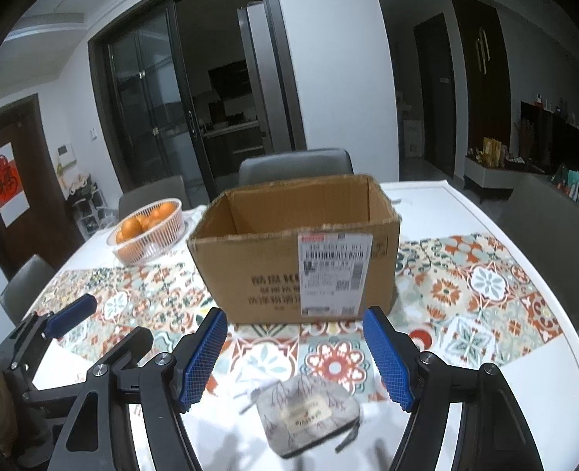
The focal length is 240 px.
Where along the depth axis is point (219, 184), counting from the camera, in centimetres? Roughly 317.8cm.
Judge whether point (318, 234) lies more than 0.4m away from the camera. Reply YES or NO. NO.
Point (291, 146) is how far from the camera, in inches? Roughly 58.4in.
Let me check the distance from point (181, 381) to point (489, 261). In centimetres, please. Roughly 47.3cm.
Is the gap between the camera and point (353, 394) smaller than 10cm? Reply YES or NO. NO.
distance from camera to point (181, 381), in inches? Roughly 2.6in.
